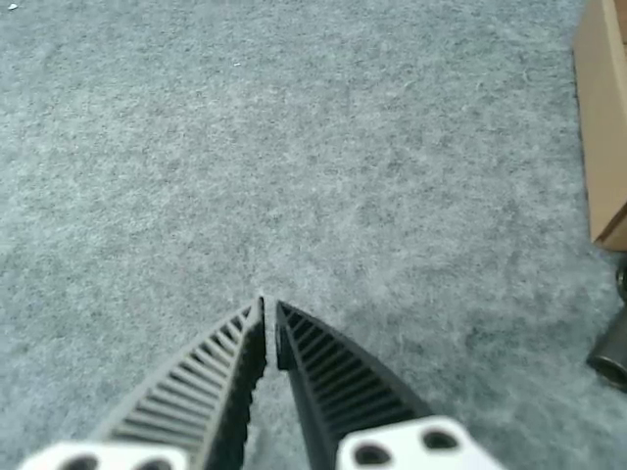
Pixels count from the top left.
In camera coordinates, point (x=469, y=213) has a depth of 193 mm.
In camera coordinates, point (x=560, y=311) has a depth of 169 mm.
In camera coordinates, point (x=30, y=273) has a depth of 210 mm.
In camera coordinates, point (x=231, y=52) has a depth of 252 mm.
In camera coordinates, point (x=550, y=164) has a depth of 200 mm.
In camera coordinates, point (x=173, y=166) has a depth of 226 mm.
